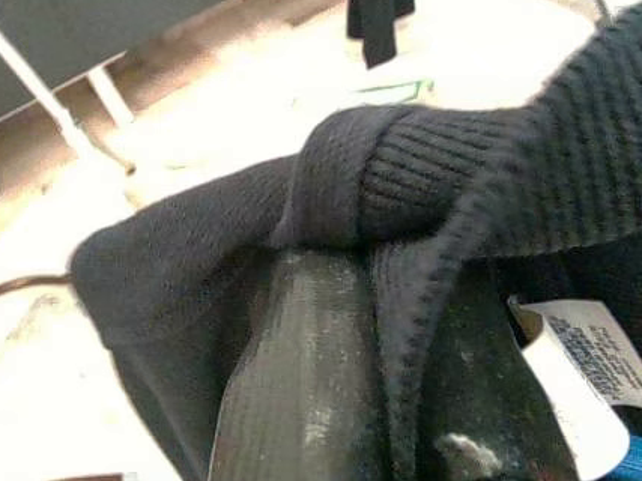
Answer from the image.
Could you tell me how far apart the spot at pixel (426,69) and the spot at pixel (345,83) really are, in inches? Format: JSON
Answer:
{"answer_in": 6.8}
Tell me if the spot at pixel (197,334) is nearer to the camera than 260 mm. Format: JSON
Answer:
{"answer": true}
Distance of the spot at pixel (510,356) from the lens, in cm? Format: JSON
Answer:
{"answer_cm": 6.6}
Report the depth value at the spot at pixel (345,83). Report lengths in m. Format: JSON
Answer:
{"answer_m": 1.289}
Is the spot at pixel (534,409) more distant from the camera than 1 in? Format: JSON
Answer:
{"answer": true}
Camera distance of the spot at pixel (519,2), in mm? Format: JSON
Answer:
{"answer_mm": 1289}
